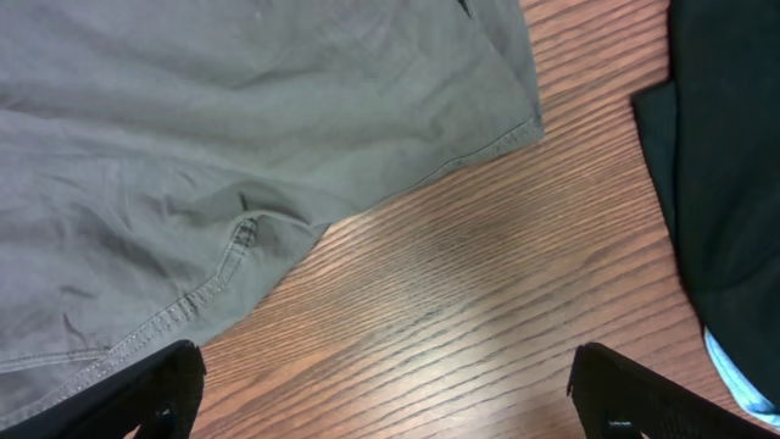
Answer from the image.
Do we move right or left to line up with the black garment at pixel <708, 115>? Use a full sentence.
The black garment at pixel <708, 115> is positioned to the gripper's right.

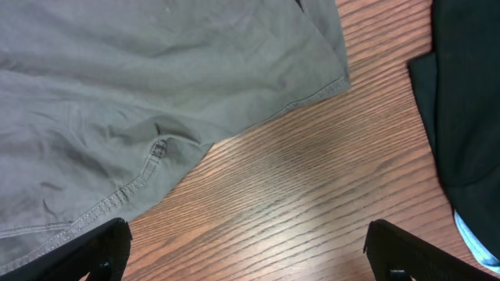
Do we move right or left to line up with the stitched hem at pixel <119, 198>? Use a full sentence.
The stitched hem at pixel <119, 198> is positioned to the gripper's left.

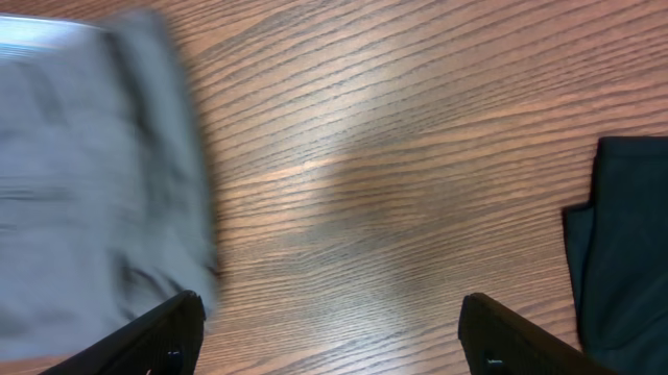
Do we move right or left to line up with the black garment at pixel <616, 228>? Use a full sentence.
The black garment at pixel <616, 228> is positioned to the gripper's right.

